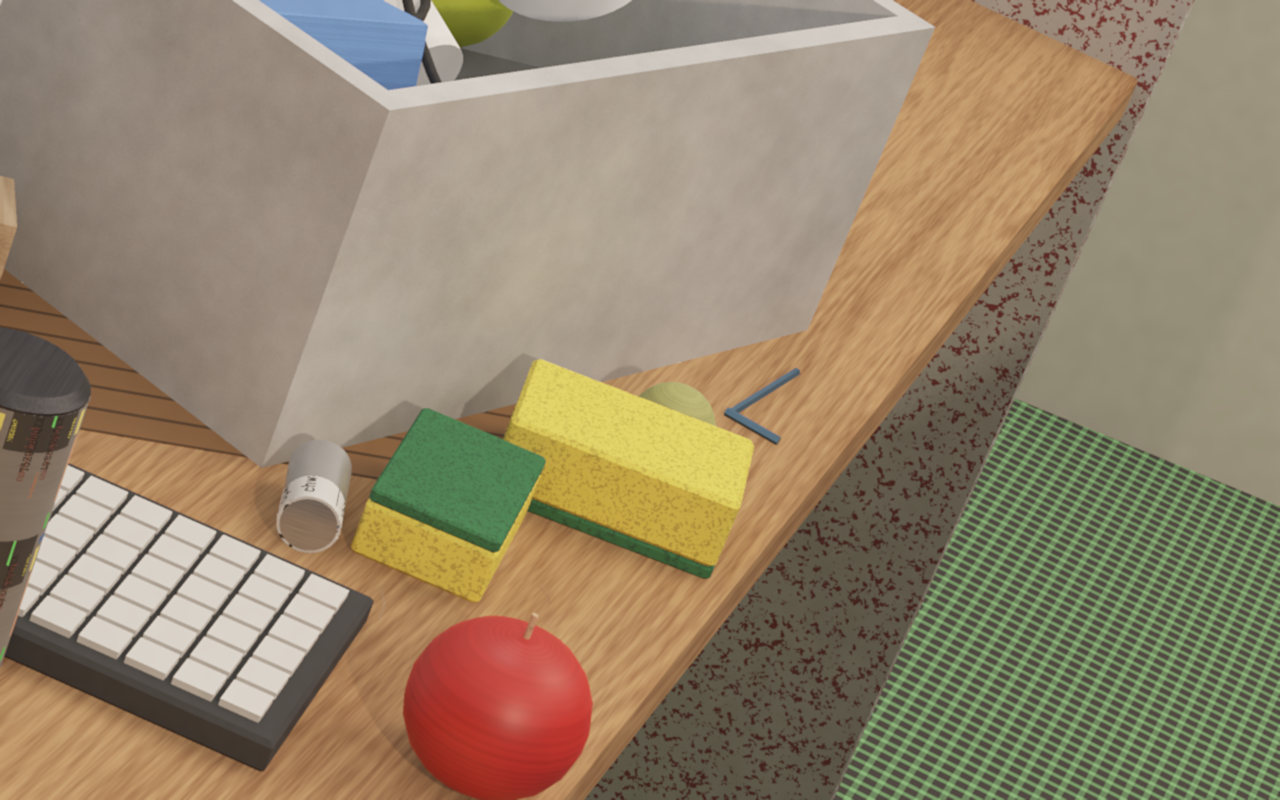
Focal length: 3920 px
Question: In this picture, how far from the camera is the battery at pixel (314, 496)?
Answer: 1.6 m

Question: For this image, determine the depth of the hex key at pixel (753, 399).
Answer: 1.8 m

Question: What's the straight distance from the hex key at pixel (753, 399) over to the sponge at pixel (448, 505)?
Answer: 0.3 m

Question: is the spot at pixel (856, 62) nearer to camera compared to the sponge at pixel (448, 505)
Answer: no

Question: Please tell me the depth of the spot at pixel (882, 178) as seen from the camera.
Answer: 2.1 m

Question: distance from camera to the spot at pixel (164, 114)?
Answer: 1.6 m

